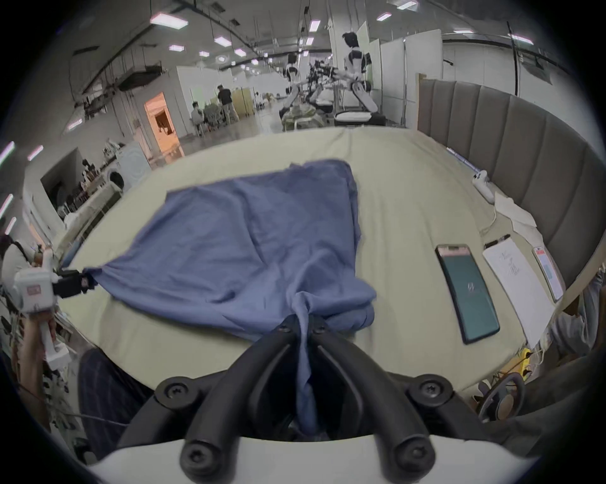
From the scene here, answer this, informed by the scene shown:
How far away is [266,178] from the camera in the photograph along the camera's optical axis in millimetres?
437

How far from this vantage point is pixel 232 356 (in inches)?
7.19

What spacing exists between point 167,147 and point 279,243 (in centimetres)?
856.8

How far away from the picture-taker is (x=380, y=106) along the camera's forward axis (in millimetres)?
3076

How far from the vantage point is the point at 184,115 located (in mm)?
4708

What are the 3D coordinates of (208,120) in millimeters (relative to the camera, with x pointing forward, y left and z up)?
(4807, 3345, 4317)

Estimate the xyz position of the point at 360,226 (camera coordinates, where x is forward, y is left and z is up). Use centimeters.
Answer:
(30.6, -10.2, 2.9)

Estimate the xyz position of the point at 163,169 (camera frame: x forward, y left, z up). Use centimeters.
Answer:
(92.8, 96.4, 50.7)

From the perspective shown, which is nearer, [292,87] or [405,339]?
[405,339]

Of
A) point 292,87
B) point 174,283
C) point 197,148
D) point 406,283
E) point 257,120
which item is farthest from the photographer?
point 257,120

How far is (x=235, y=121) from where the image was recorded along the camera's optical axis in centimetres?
555.9

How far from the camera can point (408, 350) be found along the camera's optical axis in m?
0.161

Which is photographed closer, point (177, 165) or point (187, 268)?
point (187, 268)

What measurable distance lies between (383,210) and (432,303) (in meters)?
0.201

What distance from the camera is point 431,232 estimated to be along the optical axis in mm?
274

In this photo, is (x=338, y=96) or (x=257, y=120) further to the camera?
(x=257, y=120)

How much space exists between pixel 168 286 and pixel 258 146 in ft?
2.353

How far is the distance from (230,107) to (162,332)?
7.526m

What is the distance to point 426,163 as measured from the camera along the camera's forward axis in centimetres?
47.2

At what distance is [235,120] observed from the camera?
218.19 inches

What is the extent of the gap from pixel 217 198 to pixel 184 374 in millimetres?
383

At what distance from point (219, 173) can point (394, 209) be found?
1.880 ft

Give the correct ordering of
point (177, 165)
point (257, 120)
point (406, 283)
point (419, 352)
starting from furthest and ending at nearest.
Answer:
point (257, 120) → point (177, 165) → point (406, 283) → point (419, 352)
